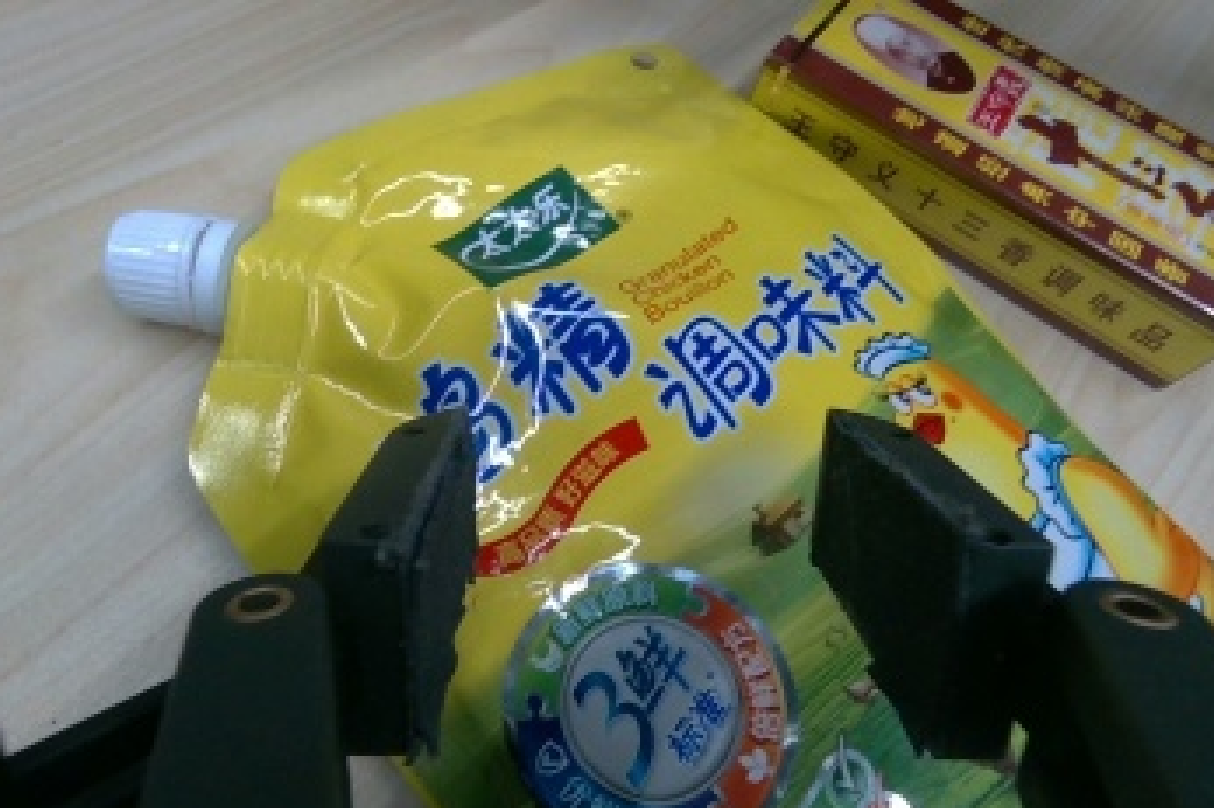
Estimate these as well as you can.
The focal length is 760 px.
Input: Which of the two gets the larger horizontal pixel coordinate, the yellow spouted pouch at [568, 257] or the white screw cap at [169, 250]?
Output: the yellow spouted pouch
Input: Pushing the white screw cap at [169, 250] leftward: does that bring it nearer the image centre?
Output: no
